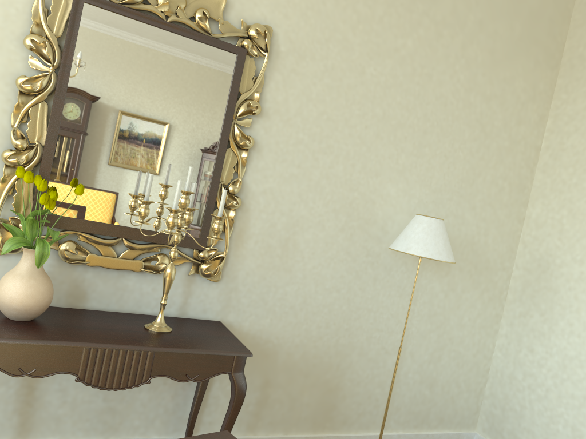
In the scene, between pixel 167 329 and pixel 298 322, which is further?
pixel 298 322

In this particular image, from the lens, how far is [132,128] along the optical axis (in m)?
2.38

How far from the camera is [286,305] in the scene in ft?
9.56

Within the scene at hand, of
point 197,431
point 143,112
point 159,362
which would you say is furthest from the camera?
point 197,431

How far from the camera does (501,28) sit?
11.0ft

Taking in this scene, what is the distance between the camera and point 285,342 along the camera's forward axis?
116 inches

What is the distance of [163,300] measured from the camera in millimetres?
2307

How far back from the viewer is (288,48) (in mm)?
2725

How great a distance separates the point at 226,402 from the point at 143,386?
482 millimetres

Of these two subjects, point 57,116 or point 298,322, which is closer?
point 57,116

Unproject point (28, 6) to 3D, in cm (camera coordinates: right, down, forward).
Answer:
(-114, -92, 219)

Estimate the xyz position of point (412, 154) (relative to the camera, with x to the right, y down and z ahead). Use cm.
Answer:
(74, -41, 317)

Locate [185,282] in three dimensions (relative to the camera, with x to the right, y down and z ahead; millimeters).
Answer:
(-558, 326, 2641)

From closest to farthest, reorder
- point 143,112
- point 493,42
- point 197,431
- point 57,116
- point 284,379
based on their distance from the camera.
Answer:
point 57,116
point 143,112
point 197,431
point 284,379
point 493,42

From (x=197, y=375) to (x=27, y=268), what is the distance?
0.82 m

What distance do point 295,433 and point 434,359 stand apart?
3.56 ft

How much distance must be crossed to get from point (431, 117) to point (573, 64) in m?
1.22

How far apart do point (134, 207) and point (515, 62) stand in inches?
106

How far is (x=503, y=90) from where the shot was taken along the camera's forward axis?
3.43m

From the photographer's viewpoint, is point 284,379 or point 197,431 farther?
point 284,379

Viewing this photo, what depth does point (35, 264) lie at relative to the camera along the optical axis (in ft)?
6.70

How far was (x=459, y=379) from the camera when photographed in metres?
3.59

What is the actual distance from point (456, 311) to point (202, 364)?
2.01 metres
